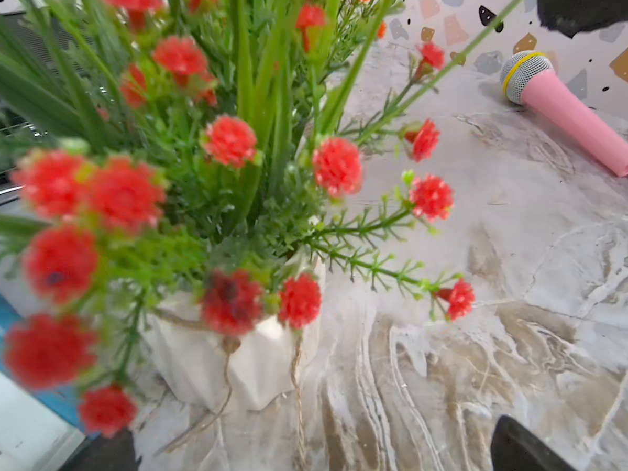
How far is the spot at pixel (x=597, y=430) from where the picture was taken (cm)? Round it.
17 cm

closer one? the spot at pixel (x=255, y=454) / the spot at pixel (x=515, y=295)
the spot at pixel (x=255, y=454)

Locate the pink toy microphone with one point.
(x=567, y=118)

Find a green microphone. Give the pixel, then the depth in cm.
no green microphone visible

